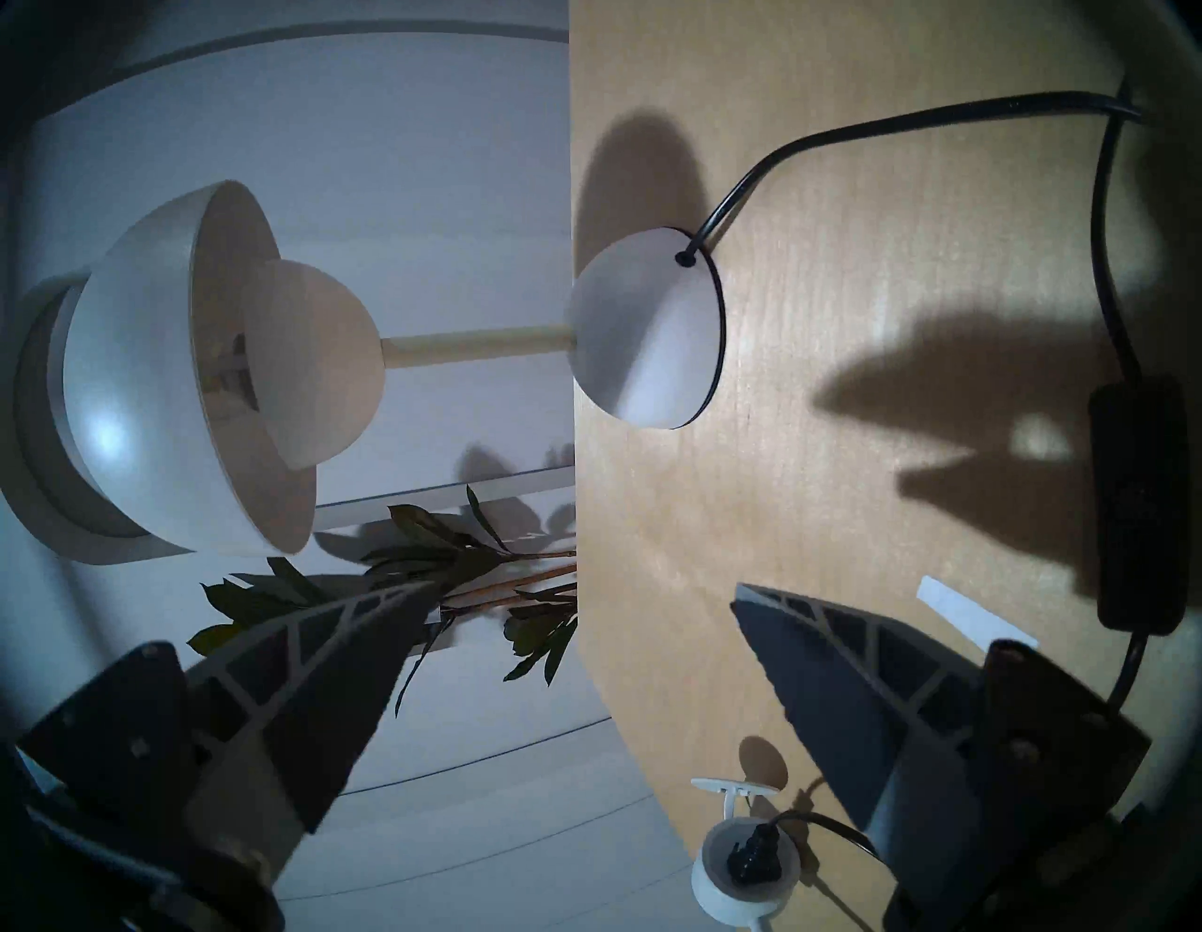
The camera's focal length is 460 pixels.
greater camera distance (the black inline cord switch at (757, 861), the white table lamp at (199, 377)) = the black inline cord switch
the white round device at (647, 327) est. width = 3 in
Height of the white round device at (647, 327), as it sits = 2 in
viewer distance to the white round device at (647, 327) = 9 in
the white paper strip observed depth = 5 in
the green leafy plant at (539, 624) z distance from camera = 50 in
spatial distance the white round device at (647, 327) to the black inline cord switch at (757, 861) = 11 in
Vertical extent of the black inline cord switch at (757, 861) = 2 in
